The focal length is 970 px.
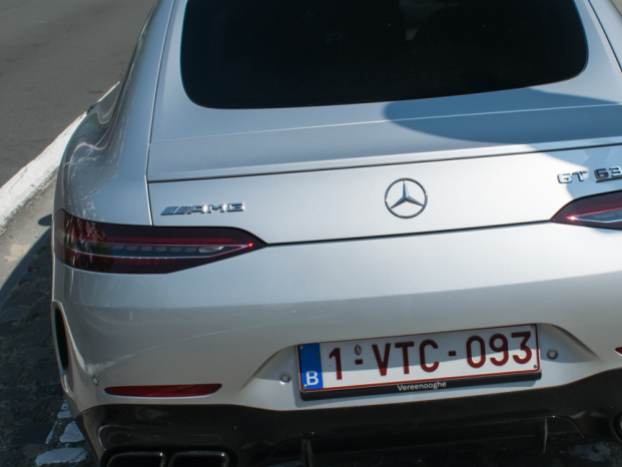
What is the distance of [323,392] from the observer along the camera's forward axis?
2.36 metres

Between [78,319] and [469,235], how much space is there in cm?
100

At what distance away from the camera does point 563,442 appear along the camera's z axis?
10.3ft

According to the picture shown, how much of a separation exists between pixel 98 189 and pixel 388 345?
0.83 metres

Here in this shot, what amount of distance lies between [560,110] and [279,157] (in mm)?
736

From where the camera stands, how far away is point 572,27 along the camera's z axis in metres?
2.84

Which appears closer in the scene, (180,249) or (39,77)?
(180,249)

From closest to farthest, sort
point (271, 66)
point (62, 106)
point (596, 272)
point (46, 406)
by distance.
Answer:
1. point (596, 272)
2. point (271, 66)
3. point (46, 406)
4. point (62, 106)

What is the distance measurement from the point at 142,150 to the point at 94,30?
37.2ft

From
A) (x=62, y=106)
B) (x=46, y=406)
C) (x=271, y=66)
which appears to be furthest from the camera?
(x=62, y=106)

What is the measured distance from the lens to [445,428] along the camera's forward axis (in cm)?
239

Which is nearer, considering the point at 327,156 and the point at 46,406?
the point at 327,156

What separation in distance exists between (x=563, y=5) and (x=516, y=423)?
1.33 metres

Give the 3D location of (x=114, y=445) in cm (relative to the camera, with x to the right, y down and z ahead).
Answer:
(-49, 53, 254)

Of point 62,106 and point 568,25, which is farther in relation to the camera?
point 62,106

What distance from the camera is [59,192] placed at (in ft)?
9.33

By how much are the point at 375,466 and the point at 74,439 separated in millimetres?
1059

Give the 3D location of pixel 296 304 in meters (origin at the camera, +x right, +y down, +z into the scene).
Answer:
(-0.03, 0.16, 2.27)

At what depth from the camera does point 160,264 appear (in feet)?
7.71

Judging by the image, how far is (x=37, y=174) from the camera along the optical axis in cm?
676

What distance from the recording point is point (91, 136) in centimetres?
301

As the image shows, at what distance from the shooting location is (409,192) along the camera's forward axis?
2267 millimetres

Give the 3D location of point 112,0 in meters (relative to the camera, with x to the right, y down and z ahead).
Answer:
(-3.29, -3.91, 16.65)
